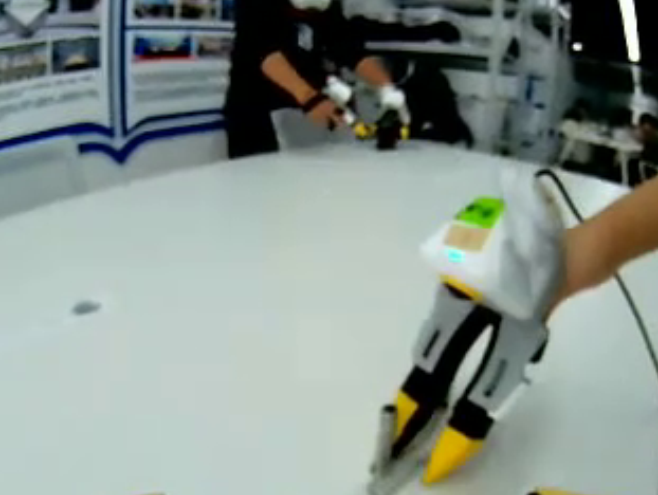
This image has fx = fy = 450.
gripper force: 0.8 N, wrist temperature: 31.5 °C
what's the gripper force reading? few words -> It reads 0.8 N
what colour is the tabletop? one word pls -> White
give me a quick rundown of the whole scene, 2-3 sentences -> A large, mostly empty table fills the view, with a hand-held gripper with yellow fingertips reaching down at the right, close to a silver metallic item. Across the table, someone in dark clothing is handling similar yellow-tipped grippers. Behind them are display panels with pictures on the left and shelving on the right.
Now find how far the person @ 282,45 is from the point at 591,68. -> 418 centimeters
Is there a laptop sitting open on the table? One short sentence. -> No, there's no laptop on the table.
